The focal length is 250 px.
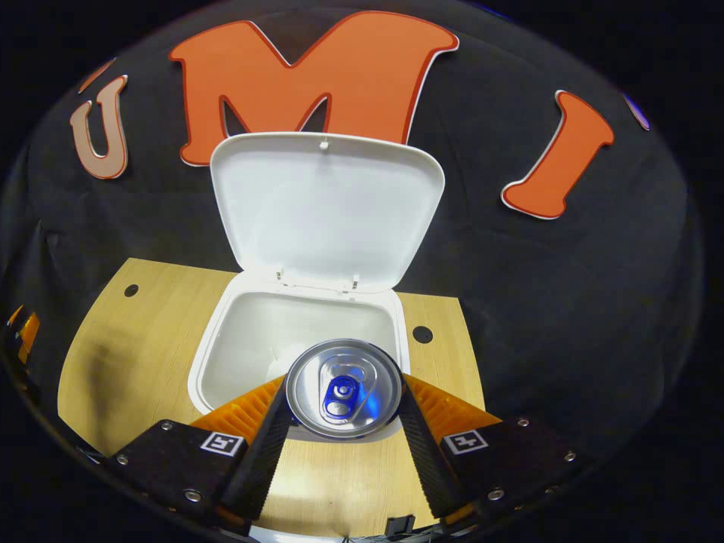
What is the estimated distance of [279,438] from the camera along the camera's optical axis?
8.4 centimetres

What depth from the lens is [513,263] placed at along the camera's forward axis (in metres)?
0.48

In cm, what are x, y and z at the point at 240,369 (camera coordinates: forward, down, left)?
(25.1, 13.9, 14.8)

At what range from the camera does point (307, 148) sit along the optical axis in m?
0.14

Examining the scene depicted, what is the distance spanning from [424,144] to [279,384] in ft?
1.07

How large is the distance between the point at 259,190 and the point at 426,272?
43.6 centimetres

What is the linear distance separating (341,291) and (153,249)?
1.991ft

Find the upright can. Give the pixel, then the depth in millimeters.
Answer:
[344,388], 113 millimeters

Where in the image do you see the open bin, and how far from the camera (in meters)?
[211,354], 0.180 meters

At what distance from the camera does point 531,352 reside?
21.87 inches

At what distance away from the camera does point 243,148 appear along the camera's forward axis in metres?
0.14

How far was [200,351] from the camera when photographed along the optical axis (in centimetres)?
17.5

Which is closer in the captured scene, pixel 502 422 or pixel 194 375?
pixel 502 422

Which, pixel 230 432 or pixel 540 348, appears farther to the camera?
pixel 540 348

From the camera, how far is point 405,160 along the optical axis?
0.15 m

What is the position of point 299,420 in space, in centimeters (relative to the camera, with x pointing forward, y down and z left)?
(9.8, 8.6, 3.0)

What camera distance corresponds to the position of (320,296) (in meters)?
0.27

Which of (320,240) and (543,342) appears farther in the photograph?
(543,342)

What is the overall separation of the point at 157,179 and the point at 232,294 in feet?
1.04
